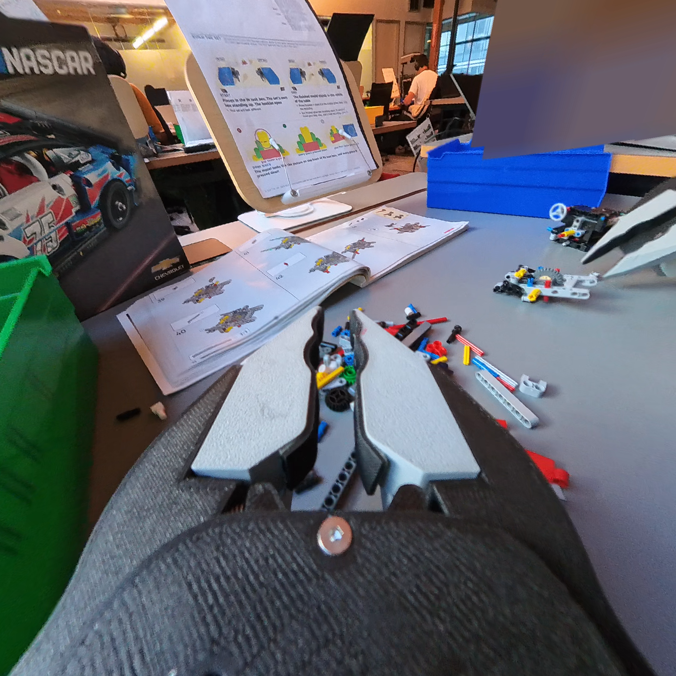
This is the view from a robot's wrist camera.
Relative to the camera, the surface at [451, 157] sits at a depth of 52.4 cm.
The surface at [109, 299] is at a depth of 36.7 cm.
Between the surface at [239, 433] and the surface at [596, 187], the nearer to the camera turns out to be the surface at [239, 433].
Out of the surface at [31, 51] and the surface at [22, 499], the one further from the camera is the surface at [31, 51].
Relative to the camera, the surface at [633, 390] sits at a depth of 21.9 cm.
